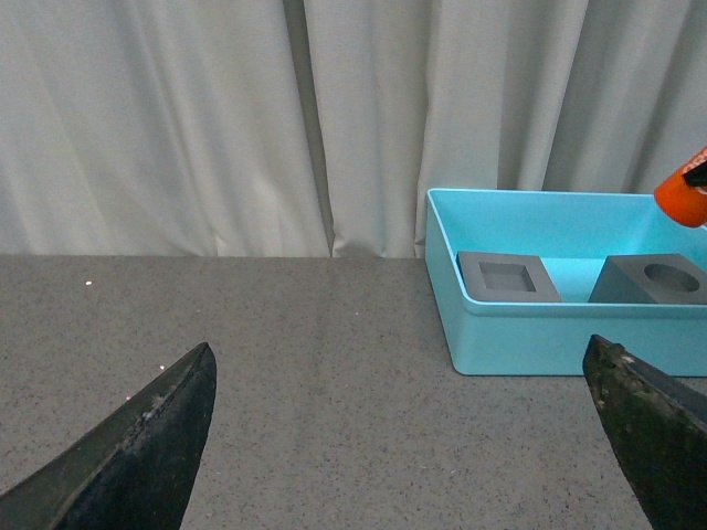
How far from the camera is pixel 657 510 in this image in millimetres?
79

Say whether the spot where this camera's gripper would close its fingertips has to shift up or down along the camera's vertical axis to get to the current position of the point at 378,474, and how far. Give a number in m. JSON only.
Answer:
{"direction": "down", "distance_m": 0.146}

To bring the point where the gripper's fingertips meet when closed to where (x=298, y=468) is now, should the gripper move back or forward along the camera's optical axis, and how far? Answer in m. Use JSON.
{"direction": "forward", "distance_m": 0.256}

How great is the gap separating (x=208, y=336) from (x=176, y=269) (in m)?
0.150

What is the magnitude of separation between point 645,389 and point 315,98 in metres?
0.503

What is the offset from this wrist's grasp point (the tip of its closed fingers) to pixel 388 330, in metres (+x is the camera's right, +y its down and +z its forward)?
(0.030, 0.049, 0.399)

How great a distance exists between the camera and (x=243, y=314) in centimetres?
51.9

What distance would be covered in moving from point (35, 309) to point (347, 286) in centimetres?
37.0

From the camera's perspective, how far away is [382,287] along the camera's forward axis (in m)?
0.571

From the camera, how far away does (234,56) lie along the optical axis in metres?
0.477

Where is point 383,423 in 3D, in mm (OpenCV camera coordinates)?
(28, 137, 396)

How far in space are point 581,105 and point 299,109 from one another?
351 mm

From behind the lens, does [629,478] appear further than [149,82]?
No

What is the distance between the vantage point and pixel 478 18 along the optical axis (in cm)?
45.3

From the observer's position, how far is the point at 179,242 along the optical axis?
0.604m

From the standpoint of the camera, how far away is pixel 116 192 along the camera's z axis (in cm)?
55.5

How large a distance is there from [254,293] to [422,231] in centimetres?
24.0

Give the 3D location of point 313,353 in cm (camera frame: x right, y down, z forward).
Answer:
(-4.2, 8.7, 46.7)

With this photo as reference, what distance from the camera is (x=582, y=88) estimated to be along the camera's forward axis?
537mm

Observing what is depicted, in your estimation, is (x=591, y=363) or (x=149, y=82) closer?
(x=591, y=363)

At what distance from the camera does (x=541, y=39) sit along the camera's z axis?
0.487 metres

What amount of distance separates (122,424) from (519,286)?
0.437 metres

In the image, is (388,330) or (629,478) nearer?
(629,478)

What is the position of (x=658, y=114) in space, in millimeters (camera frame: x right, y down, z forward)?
(403, -208, 576)

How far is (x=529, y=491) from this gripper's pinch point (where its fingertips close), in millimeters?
317

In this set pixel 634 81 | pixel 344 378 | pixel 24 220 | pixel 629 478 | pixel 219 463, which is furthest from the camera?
pixel 24 220

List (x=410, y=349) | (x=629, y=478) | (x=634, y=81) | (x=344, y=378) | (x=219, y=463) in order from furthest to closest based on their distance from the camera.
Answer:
(x=634, y=81) > (x=410, y=349) > (x=344, y=378) > (x=219, y=463) > (x=629, y=478)
